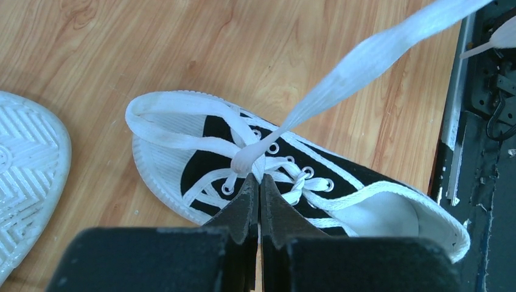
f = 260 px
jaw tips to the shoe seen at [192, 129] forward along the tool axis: 2 inches
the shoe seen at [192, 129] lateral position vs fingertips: left by 2 inches
